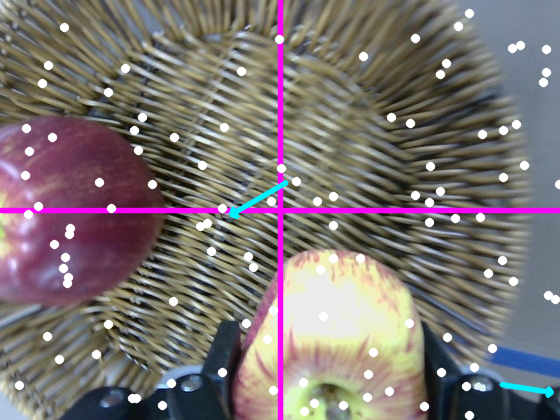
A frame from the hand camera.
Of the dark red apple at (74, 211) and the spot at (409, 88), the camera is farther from the spot at (409, 88).
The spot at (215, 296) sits 22.2 centimeters from the camera.
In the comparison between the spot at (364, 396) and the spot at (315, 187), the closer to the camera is the spot at (364, 396).
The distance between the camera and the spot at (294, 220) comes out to 21.2 centimeters.
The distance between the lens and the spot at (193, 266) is 21.9 centimeters.
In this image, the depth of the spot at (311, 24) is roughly 18.6 centimeters.
